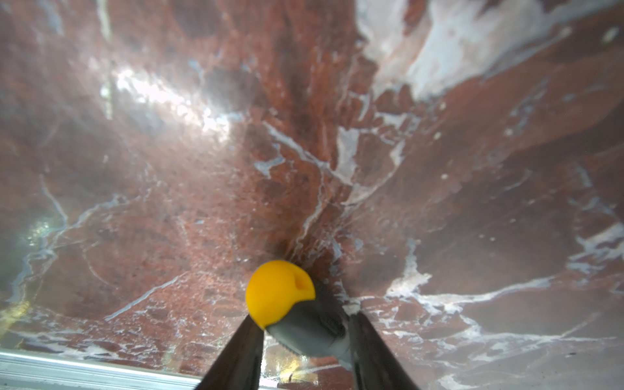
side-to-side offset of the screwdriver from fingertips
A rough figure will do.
left 9 mm
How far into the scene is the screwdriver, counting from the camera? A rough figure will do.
79 mm
